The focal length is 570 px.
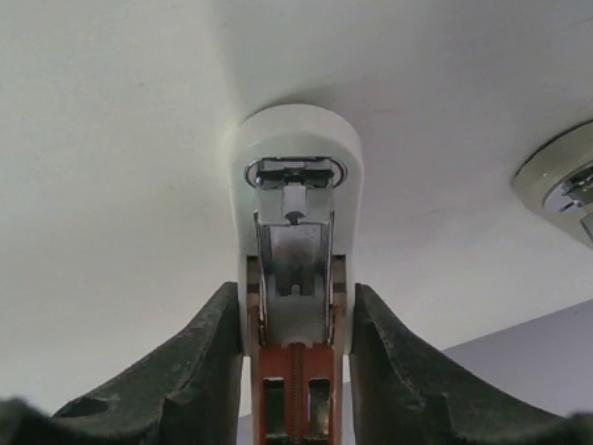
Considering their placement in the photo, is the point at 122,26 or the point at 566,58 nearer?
the point at 122,26

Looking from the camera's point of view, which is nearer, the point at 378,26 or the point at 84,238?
the point at 378,26

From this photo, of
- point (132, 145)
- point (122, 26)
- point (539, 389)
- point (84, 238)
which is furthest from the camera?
point (539, 389)

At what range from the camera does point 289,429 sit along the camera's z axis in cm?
11.8

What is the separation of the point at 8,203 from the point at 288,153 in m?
0.06

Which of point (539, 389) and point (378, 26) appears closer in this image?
point (378, 26)

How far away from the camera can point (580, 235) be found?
0.17m

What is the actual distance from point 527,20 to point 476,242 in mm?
102

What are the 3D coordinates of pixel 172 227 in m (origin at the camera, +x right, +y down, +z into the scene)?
(-0.029, 0.001, 0.133)

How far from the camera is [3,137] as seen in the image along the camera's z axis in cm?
9.6

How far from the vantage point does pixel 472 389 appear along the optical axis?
8.0 cm

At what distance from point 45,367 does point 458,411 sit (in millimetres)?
152

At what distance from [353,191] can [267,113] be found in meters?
0.02

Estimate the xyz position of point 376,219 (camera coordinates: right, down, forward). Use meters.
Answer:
(0.022, -0.001, 0.158)

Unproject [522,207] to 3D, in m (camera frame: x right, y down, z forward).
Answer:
(0.074, -0.005, 0.183)

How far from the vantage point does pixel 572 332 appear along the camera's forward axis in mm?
372

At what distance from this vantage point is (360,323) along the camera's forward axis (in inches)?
4.41

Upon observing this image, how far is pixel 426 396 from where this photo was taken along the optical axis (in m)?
0.07

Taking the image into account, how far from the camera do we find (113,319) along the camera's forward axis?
164mm

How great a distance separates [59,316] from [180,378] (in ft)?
0.28

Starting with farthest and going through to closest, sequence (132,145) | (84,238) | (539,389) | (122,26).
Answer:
(539,389) → (84,238) → (132,145) → (122,26)

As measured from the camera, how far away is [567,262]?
0.817 feet

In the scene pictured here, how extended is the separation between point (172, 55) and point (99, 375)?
141mm
